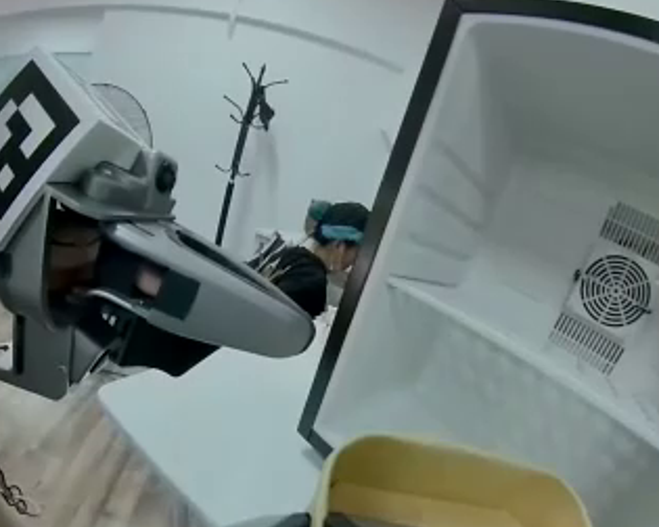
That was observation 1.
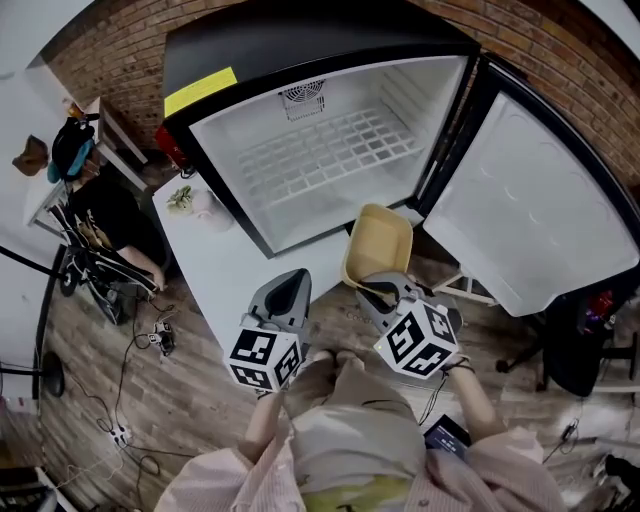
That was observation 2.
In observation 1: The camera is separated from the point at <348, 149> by 246.4 cm.
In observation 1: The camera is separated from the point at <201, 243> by 17.7 cm.
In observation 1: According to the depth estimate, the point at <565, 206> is 34.8 cm from the camera.
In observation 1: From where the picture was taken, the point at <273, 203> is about 247.0 cm away.
